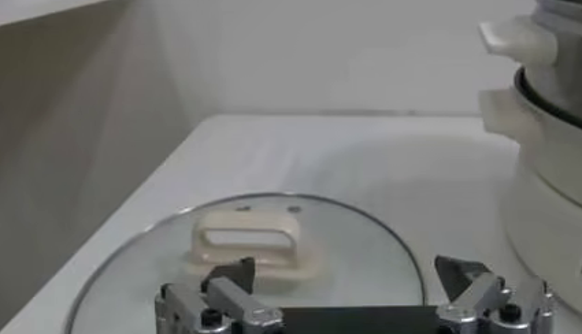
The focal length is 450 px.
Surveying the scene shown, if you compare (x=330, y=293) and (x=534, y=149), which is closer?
(x=534, y=149)

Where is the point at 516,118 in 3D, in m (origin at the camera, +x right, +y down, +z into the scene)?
(0.171, -0.037, 0.330)

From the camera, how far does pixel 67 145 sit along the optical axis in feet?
2.866

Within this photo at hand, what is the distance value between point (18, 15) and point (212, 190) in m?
0.279

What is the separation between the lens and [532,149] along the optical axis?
33.6cm

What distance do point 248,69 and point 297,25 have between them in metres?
0.109

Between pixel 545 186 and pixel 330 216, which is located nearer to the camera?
pixel 545 186

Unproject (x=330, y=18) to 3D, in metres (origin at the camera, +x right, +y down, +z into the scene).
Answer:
(0.061, -0.223, 0.674)

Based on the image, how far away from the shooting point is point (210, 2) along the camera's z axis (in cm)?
70.2

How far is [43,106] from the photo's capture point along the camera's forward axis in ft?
2.772

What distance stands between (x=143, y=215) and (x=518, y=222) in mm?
384

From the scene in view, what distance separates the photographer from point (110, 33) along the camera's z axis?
0.758m

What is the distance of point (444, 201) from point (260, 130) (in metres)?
0.315

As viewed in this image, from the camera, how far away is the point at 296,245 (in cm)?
35.3

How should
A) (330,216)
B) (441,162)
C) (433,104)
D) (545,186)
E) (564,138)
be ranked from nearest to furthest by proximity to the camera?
1. (564,138)
2. (545,186)
3. (330,216)
4. (441,162)
5. (433,104)

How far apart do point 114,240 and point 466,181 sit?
39.1cm

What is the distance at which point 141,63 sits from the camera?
2.528ft

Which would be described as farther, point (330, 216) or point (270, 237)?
point (330, 216)

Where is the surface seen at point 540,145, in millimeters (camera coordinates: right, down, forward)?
(185, -16, 323)

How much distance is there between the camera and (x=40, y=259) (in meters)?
1.030

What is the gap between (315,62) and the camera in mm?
709

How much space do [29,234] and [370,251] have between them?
2.838 ft

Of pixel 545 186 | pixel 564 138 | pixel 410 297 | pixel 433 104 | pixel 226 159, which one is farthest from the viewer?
pixel 433 104
